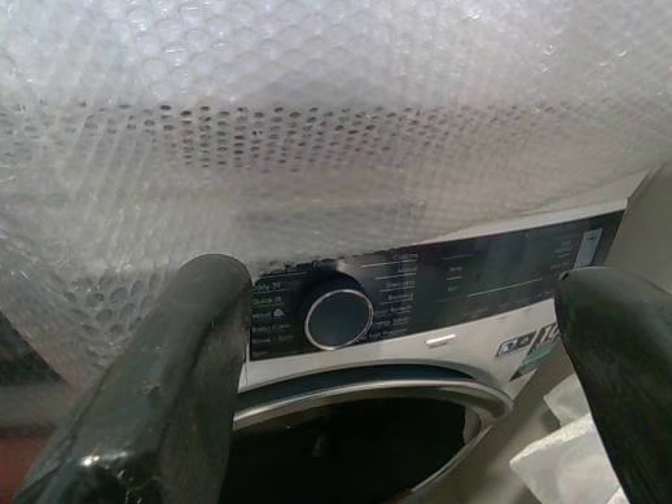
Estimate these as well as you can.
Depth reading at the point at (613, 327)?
Its depth is about 7.8 cm.
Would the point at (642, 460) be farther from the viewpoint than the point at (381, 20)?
Nope
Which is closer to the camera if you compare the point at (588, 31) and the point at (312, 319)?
The point at (588, 31) is nearer the lens.
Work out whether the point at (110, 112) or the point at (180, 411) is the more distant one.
Farther: the point at (110, 112)
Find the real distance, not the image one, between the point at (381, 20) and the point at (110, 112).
About 10.1 cm apart.
